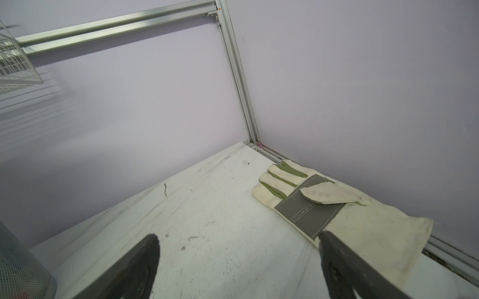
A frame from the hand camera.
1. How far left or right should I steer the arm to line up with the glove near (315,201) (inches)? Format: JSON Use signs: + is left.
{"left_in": -5.1}
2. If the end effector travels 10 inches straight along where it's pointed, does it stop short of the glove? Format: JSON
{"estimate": false}
